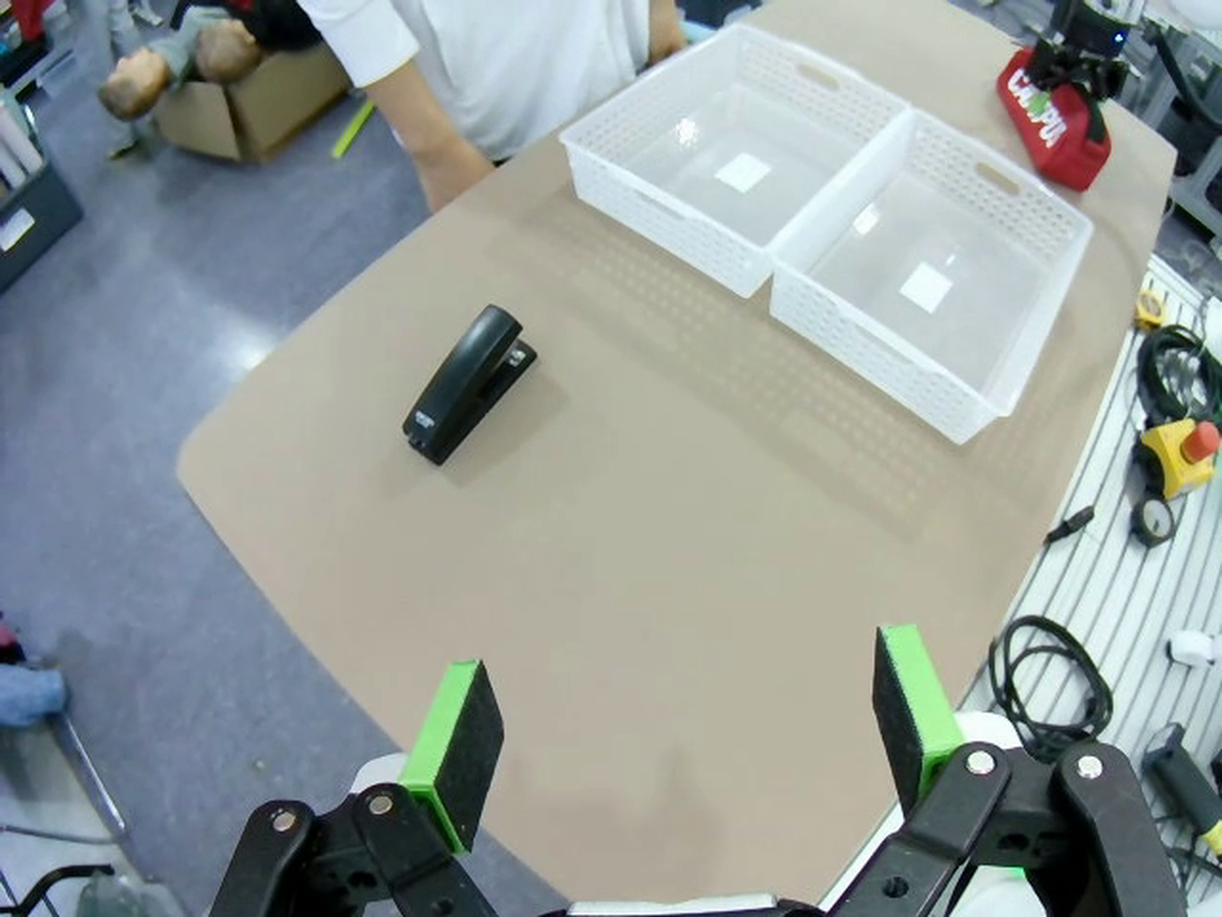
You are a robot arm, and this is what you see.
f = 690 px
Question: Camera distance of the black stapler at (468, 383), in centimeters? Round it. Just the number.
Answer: 48

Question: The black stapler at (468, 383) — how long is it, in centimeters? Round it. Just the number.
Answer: 12

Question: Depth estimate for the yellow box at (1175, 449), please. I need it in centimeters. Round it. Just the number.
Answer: 60

